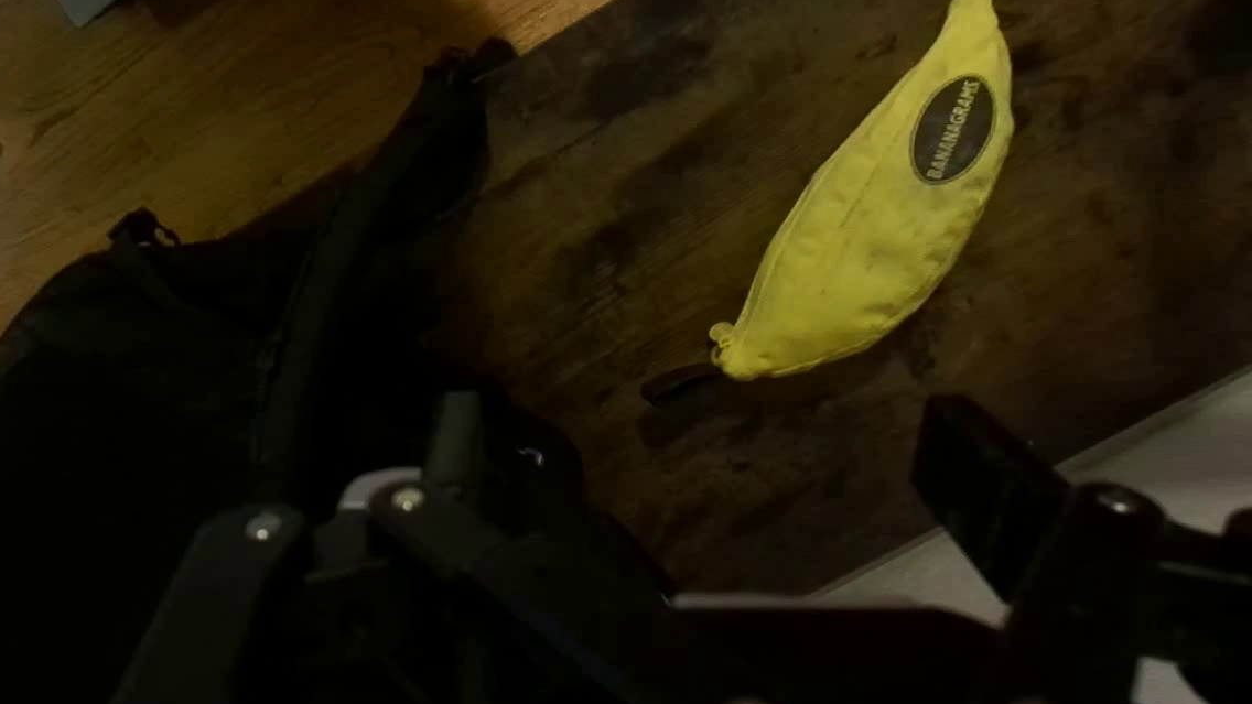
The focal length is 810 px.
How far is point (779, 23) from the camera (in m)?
0.407
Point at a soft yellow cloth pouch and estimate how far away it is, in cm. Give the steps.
Location: (867, 242)
Opposite edges: (765, 375), (1008, 55)
Span in pixels = √((1008 - 765)² + (375 - 55)²) = 402 px
Physical span ≈ 18.5 cm
Depth = focal length · physical span / span in pixels = 810 · 18.5 / 402 = 37.3 cm
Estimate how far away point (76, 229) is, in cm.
117.5
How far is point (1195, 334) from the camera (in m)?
0.455
